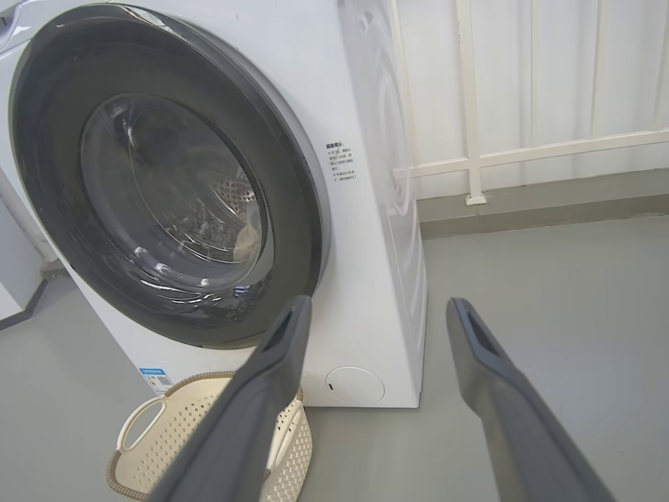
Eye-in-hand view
<question>Estimate depth: the point at x=362, y=40. Answer in m.</question>
<answer>0.41</answer>
<question>From this vantage point, how far off is the point at x=530, y=107? Answer in m.</question>
<answer>0.99</answer>
<question>Estimate how far from the lens the point at x=456, y=454 is. Answer in m.</question>
<answer>0.50</answer>
<question>what depth is the point at x=389, y=270 at
Answer in m.</question>
<answer>0.45</answer>
<question>Estimate how far the point at x=530, y=107 lies from the point at x=324, y=118 in the physical scene. Answer in m.</question>
<answer>0.91</answer>
<question>How far does the camera sit from the point at x=345, y=195? Answer in m.</question>
<answer>0.42</answer>
<question>What's the distance to the point at x=667, y=103 from the camera position? Answer in m.</question>
<answer>0.83</answer>
